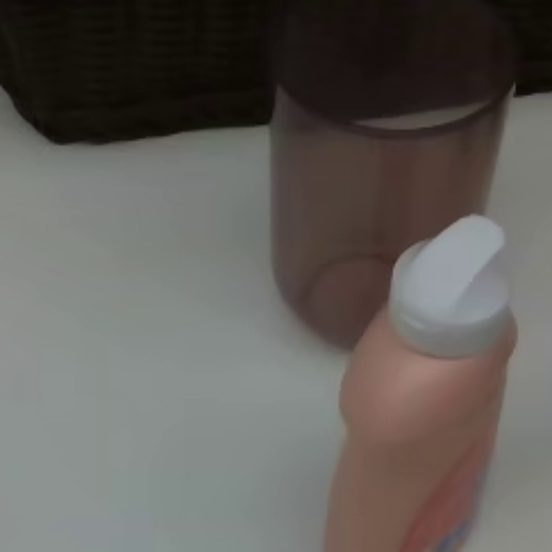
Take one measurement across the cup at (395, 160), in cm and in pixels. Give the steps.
Real size ≈ 5.7 cm
Endpoints: (272, 154), (494, 166)
Size in pixels = sqrt((494 - 272)^2 + (166 - 154)^2) = 222 px
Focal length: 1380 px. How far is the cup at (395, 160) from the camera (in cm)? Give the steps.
Distance from the camera = focal length * real size / size in pixels = 1380 * 5.7 / 222 = 35.4 cm
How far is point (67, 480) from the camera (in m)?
0.374
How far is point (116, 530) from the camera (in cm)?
36.6
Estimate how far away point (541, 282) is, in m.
0.422
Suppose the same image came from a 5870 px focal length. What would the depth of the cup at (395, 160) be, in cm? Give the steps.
Distance from the camera = focal length * real size / size in pixels = 5870 * 5.7 / 222 = 150.7 cm
